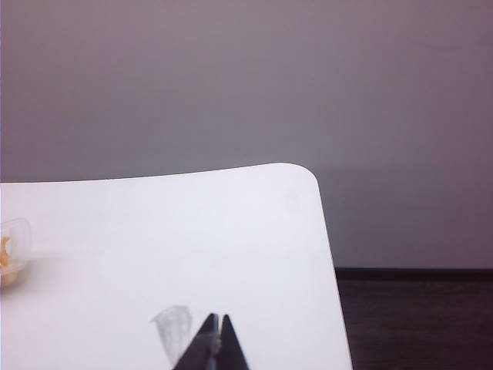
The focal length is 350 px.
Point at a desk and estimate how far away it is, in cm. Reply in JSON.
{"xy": [193, 232], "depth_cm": 40.1}
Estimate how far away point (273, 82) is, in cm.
73.6
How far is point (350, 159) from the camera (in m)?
0.848
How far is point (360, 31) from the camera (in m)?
0.657
